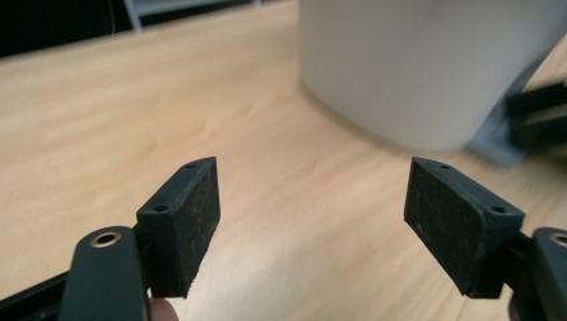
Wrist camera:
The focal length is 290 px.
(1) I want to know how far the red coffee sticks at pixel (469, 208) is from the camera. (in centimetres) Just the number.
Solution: no red coffee sticks in this image
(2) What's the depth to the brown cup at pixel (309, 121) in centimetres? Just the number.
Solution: no brown cup in view
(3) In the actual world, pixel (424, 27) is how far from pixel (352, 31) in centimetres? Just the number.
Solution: 5.2
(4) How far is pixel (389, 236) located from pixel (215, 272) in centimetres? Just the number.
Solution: 10.5
